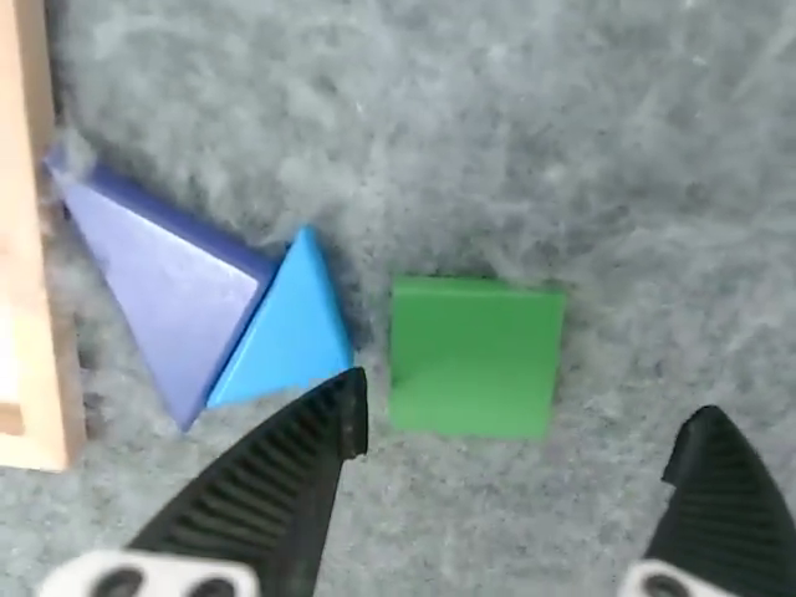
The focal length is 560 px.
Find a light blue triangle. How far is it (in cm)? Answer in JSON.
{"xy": [287, 335], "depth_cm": 12.3}
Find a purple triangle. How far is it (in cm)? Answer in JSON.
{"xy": [163, 287], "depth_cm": 11.9}
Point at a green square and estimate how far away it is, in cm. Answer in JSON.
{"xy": [473, 356], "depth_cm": 12.4}
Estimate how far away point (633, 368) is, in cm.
13.3
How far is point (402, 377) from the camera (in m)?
0.126
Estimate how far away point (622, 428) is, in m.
0.140
